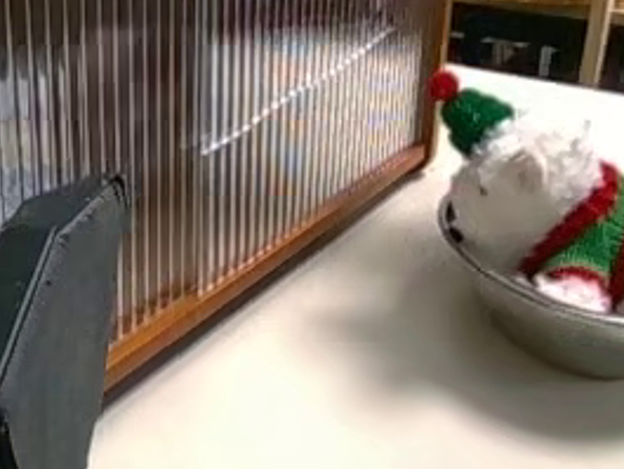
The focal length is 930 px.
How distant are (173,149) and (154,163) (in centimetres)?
1.2

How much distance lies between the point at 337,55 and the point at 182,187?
12.7cm

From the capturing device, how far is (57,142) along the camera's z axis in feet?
0.993

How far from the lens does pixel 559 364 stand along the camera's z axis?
36.8cm

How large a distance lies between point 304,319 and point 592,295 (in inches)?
4.61

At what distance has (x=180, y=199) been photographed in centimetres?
36.9

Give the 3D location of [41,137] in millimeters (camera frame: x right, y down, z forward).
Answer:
(-86, -31, 296)

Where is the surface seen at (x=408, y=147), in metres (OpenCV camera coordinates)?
(0.058, -0.052, 0.554)

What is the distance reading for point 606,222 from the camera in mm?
386

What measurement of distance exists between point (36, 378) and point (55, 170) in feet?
0.782

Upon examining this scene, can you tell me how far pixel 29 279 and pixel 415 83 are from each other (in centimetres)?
47.9

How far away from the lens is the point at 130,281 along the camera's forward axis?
13.97 inches

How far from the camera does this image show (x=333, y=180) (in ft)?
1.567

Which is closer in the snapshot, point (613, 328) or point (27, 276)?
point (27, 276)

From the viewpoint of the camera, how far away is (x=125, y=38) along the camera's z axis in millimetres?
319

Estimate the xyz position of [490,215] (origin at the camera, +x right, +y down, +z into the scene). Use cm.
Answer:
(7.5, -0.8, 38.7)

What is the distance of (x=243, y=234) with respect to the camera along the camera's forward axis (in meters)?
0.416

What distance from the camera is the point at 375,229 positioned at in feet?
1.582

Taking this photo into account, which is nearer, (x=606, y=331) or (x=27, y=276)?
(x=27, y=276)

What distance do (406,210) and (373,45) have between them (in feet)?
0.302
